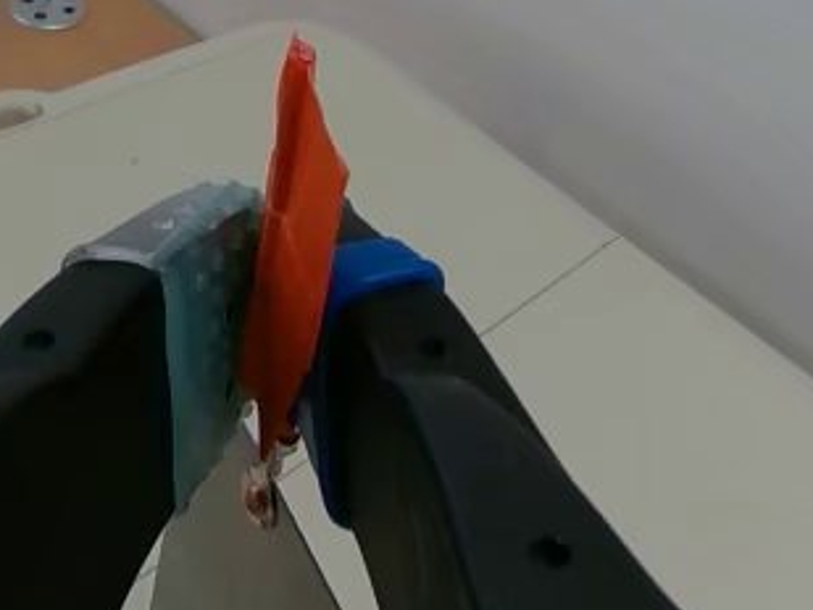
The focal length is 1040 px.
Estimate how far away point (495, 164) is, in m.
0.65
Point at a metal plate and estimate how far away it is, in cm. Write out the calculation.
Location: (48, 11)
Edge pixels: (9, 7), (82, 7)
Span in the image = 82 - 9 = 73 px
Physical span: about 7.2 cm
Depth = focal length * physical span / span in the image = 1040 * 7.2 / 73 = 102.6 cm
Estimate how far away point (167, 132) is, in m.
0.60
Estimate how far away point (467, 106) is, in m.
0.86
